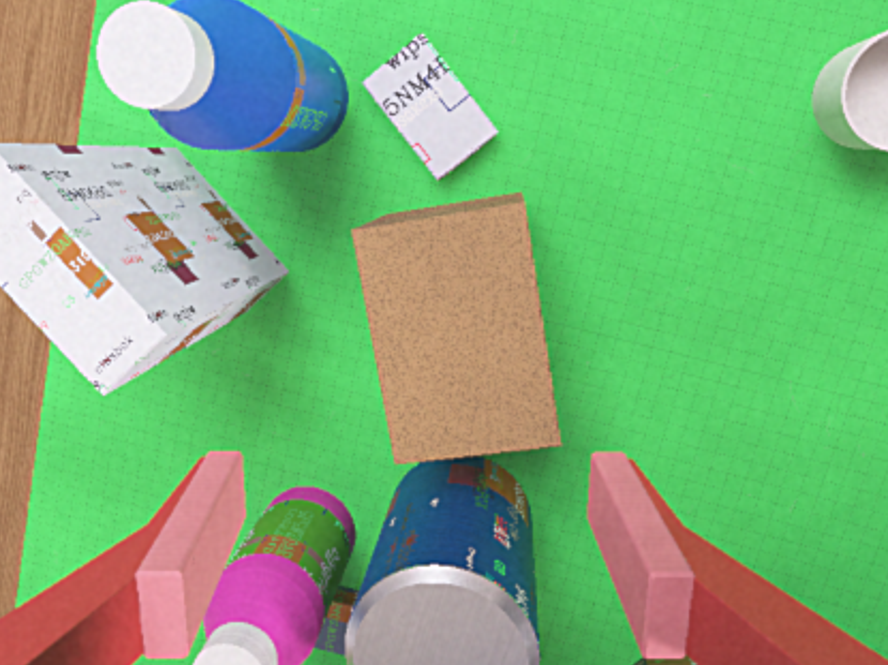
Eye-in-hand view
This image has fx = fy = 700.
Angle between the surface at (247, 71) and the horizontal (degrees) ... 64
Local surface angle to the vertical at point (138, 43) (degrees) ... 90
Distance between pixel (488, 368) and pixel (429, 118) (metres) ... 0.125
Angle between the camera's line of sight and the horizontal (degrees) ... 75
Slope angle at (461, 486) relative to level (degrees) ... 90
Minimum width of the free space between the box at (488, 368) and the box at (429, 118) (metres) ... 0.012
